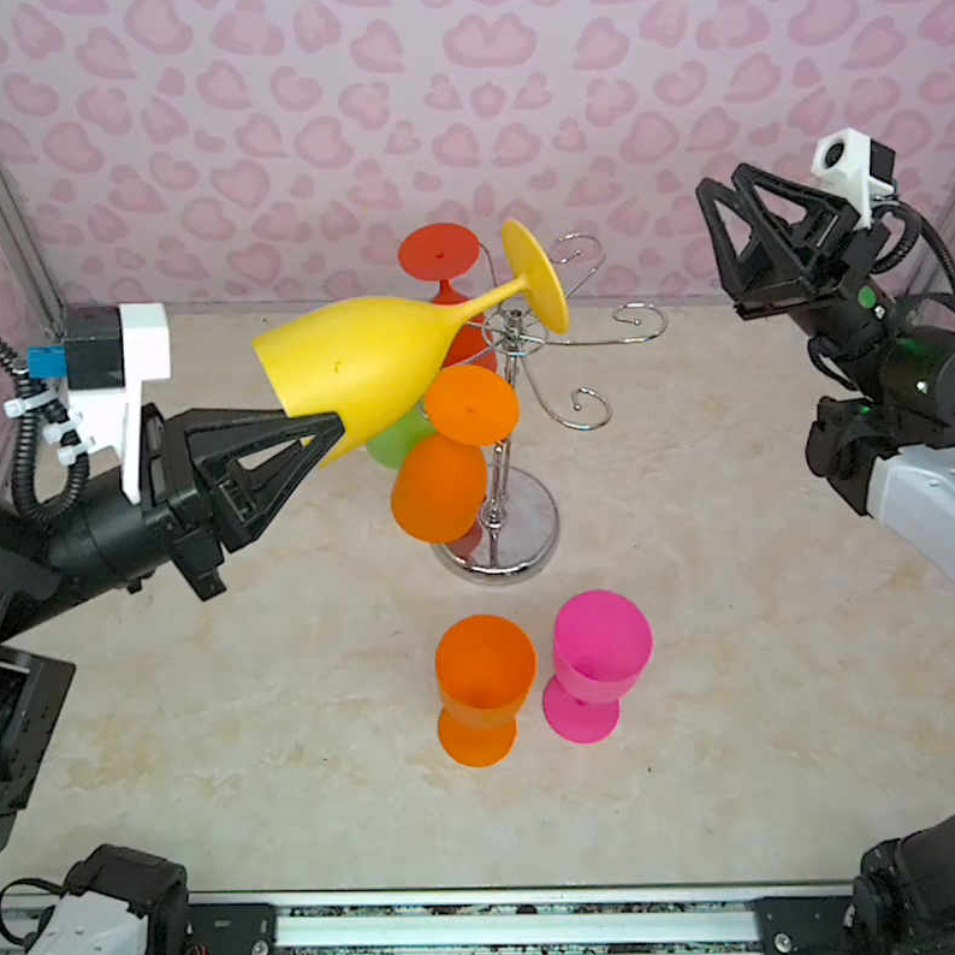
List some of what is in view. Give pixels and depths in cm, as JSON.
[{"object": "pink plastic wine glass", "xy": [599, 638], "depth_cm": 76.1}]
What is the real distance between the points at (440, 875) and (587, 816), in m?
0.14
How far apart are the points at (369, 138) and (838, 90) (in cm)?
54.0
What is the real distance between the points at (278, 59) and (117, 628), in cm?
63.5
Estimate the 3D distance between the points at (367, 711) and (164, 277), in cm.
65.5
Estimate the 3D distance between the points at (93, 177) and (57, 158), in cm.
4.5
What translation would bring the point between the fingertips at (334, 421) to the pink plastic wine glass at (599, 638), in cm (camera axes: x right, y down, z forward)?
19.2, 19.5, 27.7
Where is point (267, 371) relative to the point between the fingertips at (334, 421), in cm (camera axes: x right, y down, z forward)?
-3.4, -2.7, -1.0
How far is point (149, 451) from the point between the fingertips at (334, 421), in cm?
9.6
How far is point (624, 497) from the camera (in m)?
1.04
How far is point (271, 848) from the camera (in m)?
0.81
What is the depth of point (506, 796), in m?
0.83
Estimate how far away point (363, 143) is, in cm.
107.7
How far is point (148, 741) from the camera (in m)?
0.86
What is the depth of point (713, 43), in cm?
98.5
